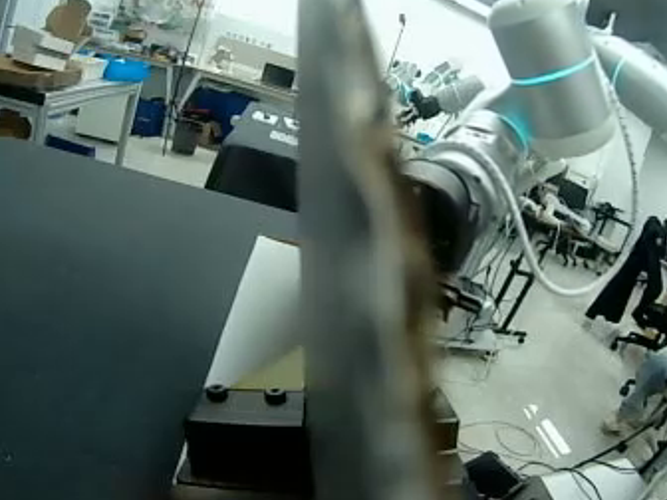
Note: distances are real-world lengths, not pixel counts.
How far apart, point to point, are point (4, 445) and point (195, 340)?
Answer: 19.5 centimetres.
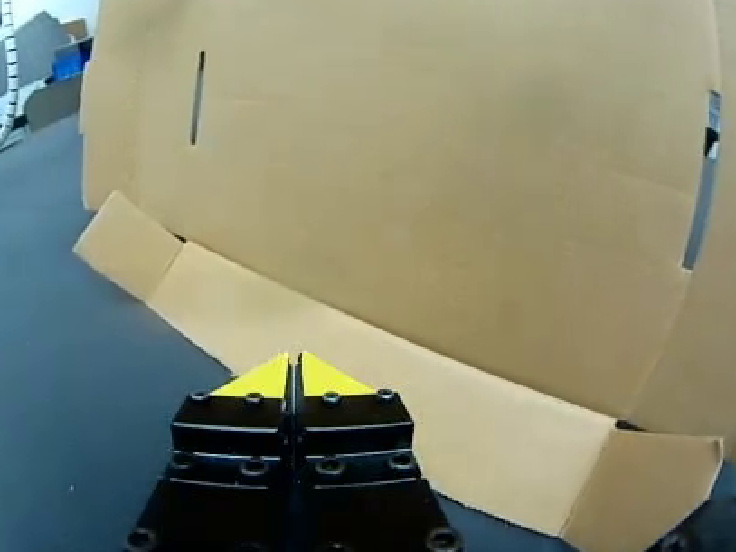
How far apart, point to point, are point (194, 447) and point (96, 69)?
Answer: 24.4 centimetres.
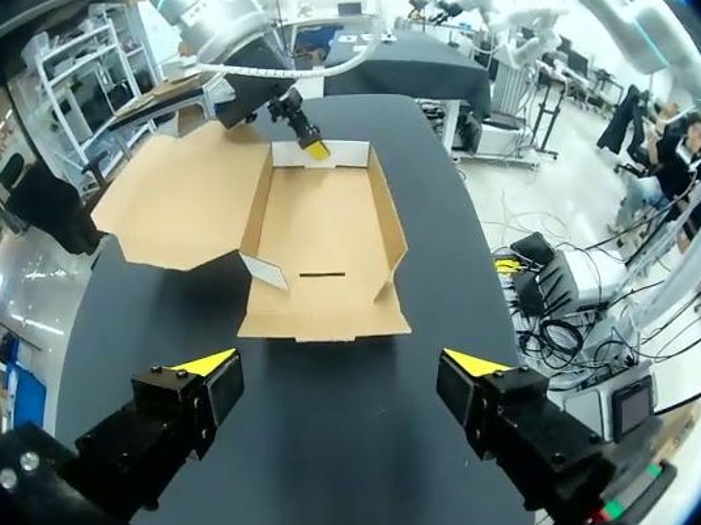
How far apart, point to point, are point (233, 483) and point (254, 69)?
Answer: 45.4 centimetres.
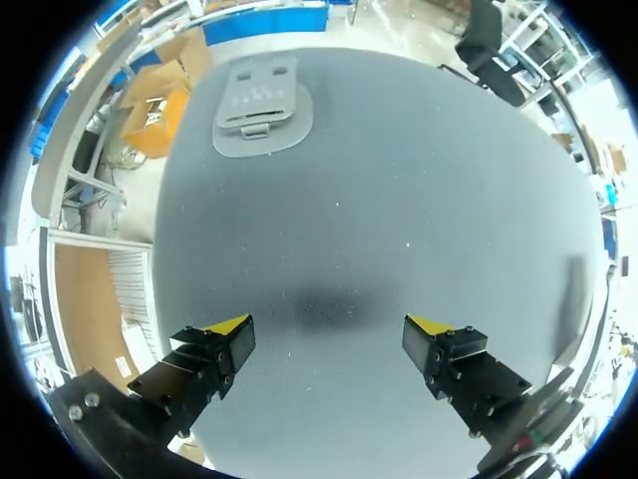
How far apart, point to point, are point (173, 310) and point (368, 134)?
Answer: 20.8 centimetres.
